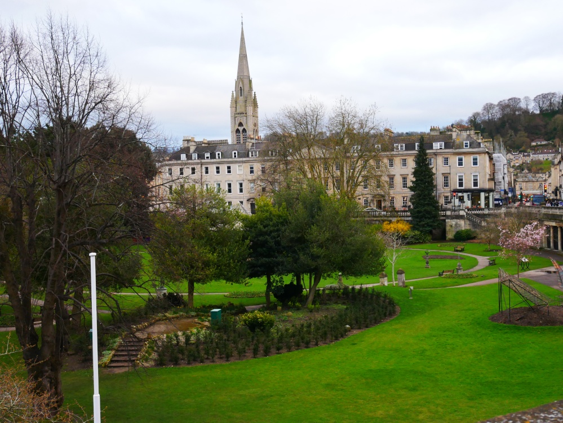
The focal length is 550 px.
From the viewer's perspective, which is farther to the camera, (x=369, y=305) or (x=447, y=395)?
(x=369, y=305)

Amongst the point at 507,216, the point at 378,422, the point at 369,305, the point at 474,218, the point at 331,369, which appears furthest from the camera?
the point at 474,218

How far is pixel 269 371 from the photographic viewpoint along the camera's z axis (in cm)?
2103

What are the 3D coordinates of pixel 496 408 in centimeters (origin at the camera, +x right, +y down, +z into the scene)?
(623, 570, 1595)

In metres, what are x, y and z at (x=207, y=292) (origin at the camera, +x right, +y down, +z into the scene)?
(-5.70, 6.19, 42.09)

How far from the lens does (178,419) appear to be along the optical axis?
16.6 metres

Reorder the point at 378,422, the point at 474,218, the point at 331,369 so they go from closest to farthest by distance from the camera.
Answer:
1. the point at 378,422
2. the point at 331,369
3. the point at 474,218

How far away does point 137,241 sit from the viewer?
17.9 m

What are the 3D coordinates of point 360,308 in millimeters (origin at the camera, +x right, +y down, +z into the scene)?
(4368, 5313, 30219)

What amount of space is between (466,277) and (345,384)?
79.2 feet

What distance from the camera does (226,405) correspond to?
57.7 feet

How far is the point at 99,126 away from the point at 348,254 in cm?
1711

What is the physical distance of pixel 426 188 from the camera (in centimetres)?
6888

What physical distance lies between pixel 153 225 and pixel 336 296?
1881cm

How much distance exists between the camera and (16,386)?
35.7 feet

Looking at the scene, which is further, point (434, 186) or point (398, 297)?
point (434, 186)

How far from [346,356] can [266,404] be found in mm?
5795

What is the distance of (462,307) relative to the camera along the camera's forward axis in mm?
29094

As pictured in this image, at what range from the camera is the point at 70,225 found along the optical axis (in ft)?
72.5

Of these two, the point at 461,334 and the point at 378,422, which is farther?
the point at 461,334

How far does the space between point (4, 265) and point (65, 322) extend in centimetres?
977

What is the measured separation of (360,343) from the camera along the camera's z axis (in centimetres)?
2450

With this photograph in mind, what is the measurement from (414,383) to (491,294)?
15200mm
